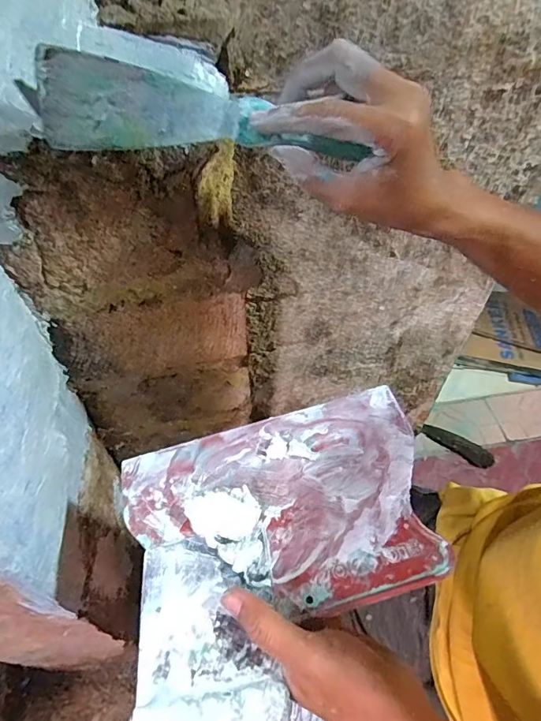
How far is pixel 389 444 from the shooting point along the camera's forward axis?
329 mm

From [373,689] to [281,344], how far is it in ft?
1.154

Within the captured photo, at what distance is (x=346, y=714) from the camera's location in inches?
8.95

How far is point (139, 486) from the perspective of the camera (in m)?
0.332

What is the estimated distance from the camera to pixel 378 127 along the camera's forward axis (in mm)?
249

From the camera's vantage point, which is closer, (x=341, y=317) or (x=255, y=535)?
(x=255, y=535)

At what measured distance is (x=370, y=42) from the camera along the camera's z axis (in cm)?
30.2

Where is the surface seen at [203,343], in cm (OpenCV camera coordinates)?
(-6.3, -1.6, 42.9)

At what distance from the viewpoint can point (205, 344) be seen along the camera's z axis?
43.1cm

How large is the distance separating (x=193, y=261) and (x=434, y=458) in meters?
0.648

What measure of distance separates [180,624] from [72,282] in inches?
9.74

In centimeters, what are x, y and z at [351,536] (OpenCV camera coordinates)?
(5.1, 11.1, 29.0)

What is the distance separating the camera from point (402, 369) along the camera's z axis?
0.608 meters

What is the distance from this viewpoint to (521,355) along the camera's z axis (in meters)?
1.107

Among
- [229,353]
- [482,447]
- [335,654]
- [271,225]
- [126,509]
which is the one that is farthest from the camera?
[482,447]

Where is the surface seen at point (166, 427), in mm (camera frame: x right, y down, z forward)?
(-121, 78, 533)

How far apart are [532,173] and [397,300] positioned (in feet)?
0.550

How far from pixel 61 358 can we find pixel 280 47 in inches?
11.72

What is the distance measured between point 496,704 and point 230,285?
14.55 inches

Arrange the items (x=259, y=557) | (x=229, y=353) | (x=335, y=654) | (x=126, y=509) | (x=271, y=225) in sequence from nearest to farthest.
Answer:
(x=335, y=654)
(x=259, y=557)
(x=126, y=509)
(x=271, y=225)
(x=229, y=353)

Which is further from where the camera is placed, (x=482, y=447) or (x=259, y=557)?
(x=482, y=447)

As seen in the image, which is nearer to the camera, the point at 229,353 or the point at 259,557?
the point at 259,557

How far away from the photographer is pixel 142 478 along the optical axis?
0.336 meters
